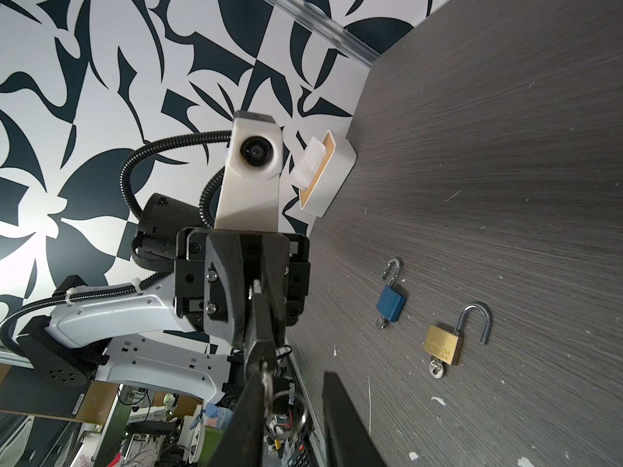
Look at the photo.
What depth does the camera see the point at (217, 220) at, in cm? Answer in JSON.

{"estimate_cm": 19.2}

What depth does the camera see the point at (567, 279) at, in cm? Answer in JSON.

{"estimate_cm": 21.1}

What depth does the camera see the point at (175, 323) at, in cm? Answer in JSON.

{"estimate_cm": 31.2}

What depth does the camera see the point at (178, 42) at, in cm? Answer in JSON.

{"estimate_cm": 62.7}

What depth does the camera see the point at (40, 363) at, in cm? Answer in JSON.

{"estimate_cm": 32.4}

